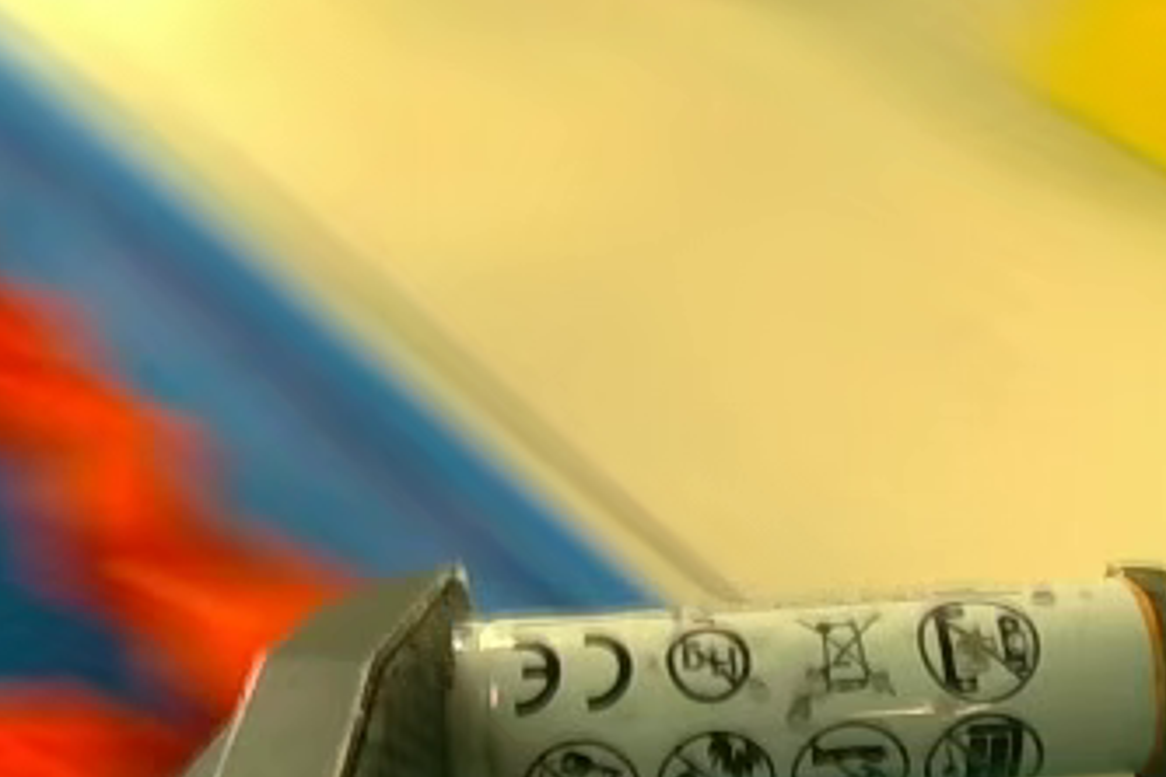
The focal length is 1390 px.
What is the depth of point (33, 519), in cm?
23.2
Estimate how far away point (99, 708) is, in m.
0.212
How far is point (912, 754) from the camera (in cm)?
9.0
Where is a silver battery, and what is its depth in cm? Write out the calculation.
Position in the image: (646, 712)
Edge pixels: (454, 724), (1160, 676)
Size in the image = √((1160 - 454)² + (724 - 676)²) = 708 px
True size ≈ 4.6 cm
Depth = focal length · true size / size in the image = 1390 · 4.6 / 708 = 9.0 cm
